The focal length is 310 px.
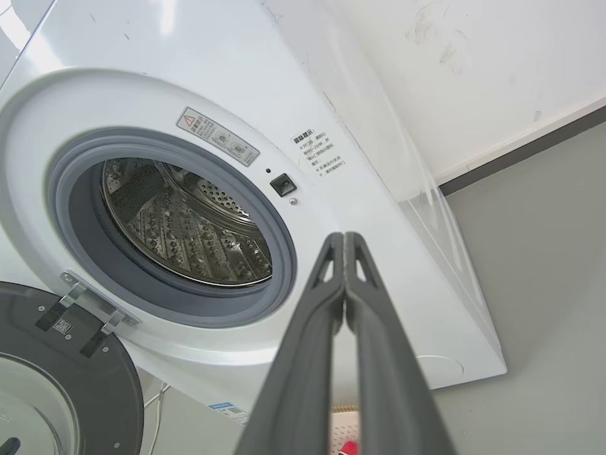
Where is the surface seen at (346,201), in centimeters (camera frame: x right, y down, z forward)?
(4.6, -2.7, 32.2)

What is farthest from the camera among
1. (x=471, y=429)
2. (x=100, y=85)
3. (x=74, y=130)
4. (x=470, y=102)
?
(x=470, y=102)

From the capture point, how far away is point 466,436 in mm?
464

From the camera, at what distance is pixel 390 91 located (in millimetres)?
797

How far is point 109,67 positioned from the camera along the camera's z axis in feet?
0.949

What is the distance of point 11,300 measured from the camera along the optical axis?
47.0 centimetres

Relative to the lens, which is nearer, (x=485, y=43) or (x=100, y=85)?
(x=100, y=85)

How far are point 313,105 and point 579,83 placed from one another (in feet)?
2.707

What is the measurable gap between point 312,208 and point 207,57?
0.577 feet

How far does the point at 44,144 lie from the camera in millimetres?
379

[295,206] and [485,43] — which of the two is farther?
[485,43]

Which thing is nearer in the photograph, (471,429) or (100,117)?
(100,117)

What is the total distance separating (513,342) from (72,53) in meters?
0.719

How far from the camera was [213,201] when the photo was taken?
905 millimetres

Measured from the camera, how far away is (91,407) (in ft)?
1.655

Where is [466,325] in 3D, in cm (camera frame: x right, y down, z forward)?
(22.6, 13.6, 40.9)

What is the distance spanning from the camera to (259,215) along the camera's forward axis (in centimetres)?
37.7

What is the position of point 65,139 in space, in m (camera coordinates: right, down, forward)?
(-0.264, -0.098, 0.369)

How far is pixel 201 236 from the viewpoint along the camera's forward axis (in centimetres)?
84.0

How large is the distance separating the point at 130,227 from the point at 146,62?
50.5 centimetres

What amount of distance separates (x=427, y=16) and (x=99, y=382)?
0.969 m

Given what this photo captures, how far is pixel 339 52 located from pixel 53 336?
0.585 meters

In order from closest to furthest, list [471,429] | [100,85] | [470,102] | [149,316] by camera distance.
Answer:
[100,85] → [471,429] → [149,316] → [470,102]
